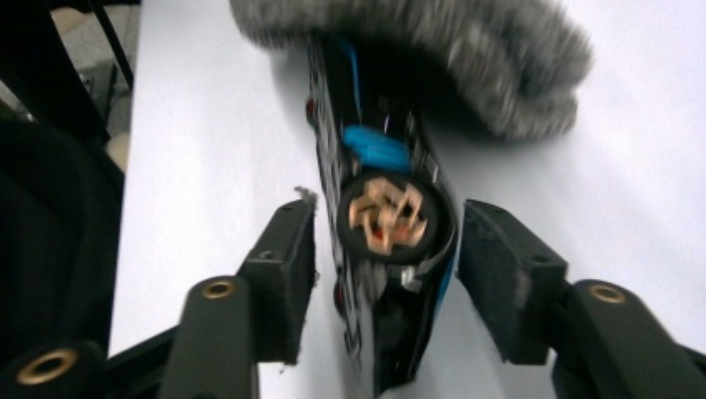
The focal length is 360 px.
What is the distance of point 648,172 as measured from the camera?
154mm

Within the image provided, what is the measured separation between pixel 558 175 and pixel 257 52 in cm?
17.4

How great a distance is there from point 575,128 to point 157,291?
0.196 meters

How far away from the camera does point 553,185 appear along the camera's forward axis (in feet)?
0.505

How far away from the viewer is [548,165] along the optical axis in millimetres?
159

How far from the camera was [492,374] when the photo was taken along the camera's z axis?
0.391ft

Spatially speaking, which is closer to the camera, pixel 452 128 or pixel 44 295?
pixel 452 128

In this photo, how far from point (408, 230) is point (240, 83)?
168 mm

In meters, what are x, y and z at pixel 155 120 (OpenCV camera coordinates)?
(-0.104, -0.042, 0.191)

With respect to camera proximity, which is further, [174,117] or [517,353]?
[174,117]

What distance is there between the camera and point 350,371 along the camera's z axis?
0.402ft

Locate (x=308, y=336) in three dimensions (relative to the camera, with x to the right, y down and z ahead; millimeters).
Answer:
(-16, 49, 130)

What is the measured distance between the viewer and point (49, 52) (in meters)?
0.365

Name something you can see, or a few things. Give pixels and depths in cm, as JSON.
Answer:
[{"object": "black toy car", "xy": [387, 248], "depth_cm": 6.4}]

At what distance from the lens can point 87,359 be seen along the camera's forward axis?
0.051 metres

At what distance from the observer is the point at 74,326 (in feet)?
0.649

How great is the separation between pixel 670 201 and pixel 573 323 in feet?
0.422

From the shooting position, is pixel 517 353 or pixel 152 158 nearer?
pixel 517 353
